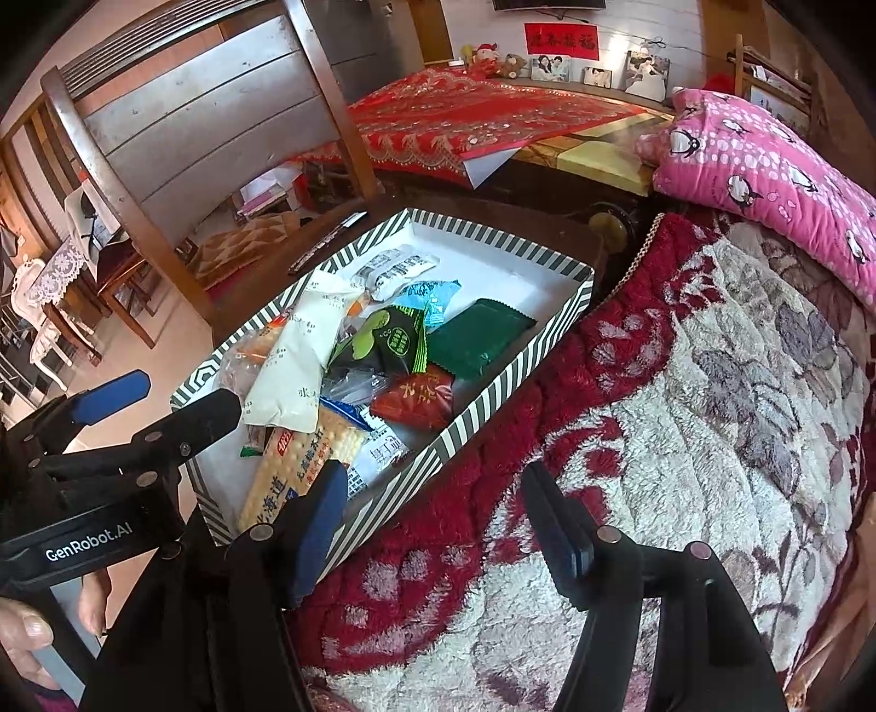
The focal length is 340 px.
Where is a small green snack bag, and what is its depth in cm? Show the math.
Pixel: (476, 337)
Endpoints: (457, 315), (498, 356)
Size in pixels = sqrt((498 - 457)^2 + (356 - 315)^2) = 58 px
Actual size: about 4.0 cm
Depth = focal length * actual size / size in pixels = 340 * 4.0 / 58 = 23.4 cm
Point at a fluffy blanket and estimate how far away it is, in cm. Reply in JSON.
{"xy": [701, 406], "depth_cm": 18.7}
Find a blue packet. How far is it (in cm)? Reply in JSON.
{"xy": [430, 297], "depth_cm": 25.3}
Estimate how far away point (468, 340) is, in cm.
21.8
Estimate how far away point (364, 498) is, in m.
0.18
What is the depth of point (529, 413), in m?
0.24
